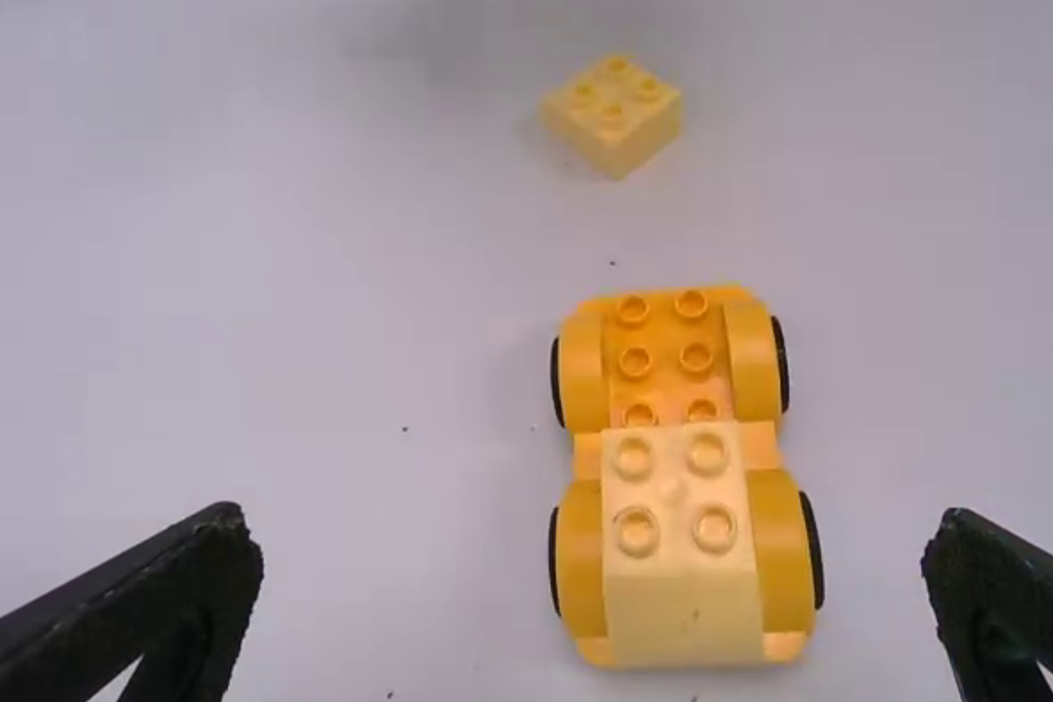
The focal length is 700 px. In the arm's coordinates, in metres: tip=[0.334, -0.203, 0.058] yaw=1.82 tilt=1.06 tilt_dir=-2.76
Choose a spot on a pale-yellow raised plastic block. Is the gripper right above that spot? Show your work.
Pale-yellow raised plastic block: pixel (683, 594)
Where the gripper would land: (656, 616)
Offset right in the picture ~ 0.006 m
Offset up in the picture ~ 0.004 m
Picture right, in the arm's axes = (cos(yaw), sin(yaw)) = (cos(1.82), sin(1.82)) = (-0.247, 0.969)
Picture up, in the arm's axes = (-sin(yaw), cos(yaw)) = (-0.969, -0.247)
Move = offset right * picture right + offset up * picture up = 0.006 * (-0.247, 0.969) + 0.004 * (-0.969, -0.247) = (-0.005, 0.005) m
Target = tip + move = (0.334, -0.203) + (-0.005, 0.005) = (0.329, -0.198) m
Length of the move = sqrt((-0.005)**2 + 0.005**2) = 0.007 m
Lined up (within 0.02 m)? 0.007 < 0.02, so yes
